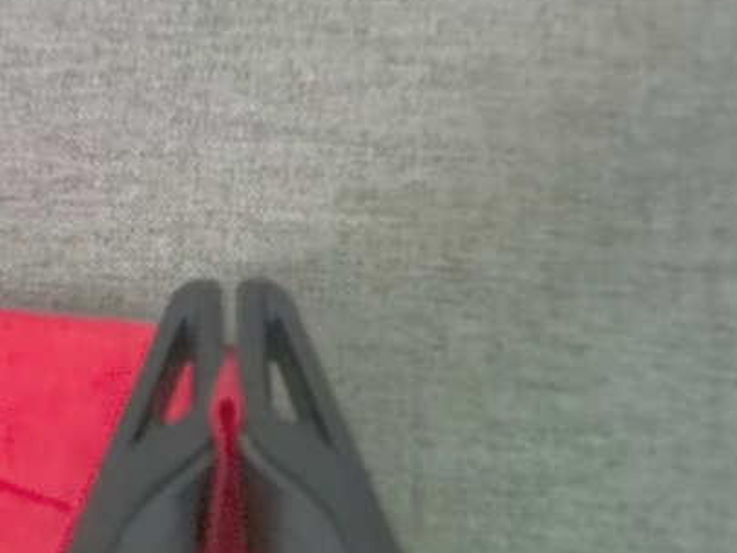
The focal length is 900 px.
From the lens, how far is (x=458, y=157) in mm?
127

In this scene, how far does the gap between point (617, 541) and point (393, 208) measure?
0.171ft

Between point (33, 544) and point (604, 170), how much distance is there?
9.4 cm

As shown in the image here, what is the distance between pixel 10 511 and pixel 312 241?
0.058m

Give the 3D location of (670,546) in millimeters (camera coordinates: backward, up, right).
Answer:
(-123, -35, 38)

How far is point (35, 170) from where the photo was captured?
0.128 m

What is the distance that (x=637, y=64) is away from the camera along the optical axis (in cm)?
12.8

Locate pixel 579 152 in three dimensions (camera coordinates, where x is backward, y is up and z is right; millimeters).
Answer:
(-127, 17, 28)

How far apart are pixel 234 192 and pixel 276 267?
1.2 cm

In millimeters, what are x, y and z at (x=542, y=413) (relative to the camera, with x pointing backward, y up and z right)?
(-124, -18, 22)

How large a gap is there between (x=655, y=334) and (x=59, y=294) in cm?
8.2

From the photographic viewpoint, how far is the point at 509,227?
12.6 centimetres

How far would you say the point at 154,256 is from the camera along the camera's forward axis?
12.6cm

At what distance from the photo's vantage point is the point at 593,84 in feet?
0.420

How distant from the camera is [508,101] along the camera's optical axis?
0.420ft

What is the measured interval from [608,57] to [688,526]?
6.3 cm

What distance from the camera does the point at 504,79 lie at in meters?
0.128

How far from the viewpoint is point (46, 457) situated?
12.1 cm
